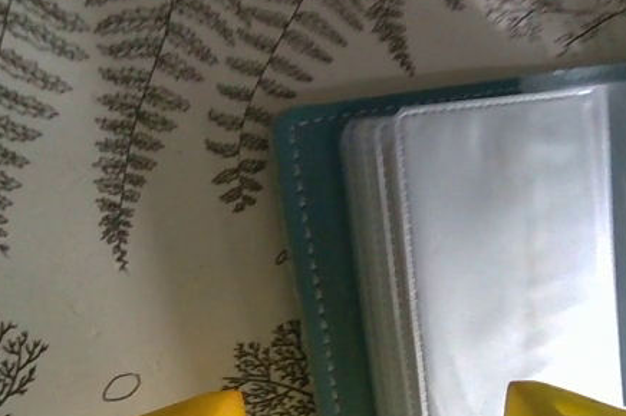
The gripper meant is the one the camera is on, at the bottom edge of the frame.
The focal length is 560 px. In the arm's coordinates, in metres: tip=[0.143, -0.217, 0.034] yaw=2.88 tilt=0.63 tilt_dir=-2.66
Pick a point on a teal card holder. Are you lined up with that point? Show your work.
Teal card holder: at (318, 294)
Where the gripper would land, going straight down: (338, 385)
Gap right in the image ≈ -0.004 m
Gap up in the image ≈ 0.019 m
Image right, in the arm's axes = (cos(yaw), sin(yaw)) = (cos(2.88), sin(2.88)) = (-0.966, 0.259)
Image up, in the arm's axes = (-sin(yaw), cos(yaw)) = (-0.259, -0.966)
Move = gap right · image right + gap up · image up = -0.004 · (-0.966, 0.259) + 0.019 · (-0.259, -0.966) = (-0.001, -0.019) m
Target = tip + move = (0.143, -0.217) + (-0.001, -0.019) = (0.142, -0.236) m
Distance to move = √((-0.001)² + (-0.019)²) = 0.019 m
Lined up (within 0.02 m)? 0.019 < 0.02, so yes
